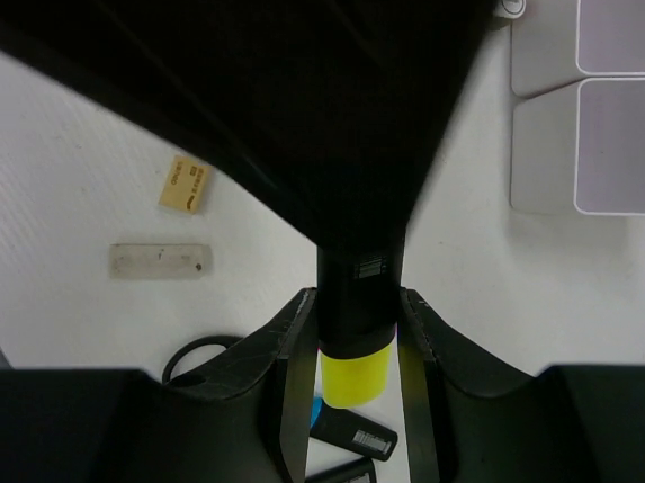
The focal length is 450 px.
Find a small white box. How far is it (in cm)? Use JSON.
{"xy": [606, 146], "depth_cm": 33.2}
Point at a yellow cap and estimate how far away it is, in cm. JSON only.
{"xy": [354, 383], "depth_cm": 15.6}
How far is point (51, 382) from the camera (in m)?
0.034
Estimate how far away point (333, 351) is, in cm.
14.2
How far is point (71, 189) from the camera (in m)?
0.259
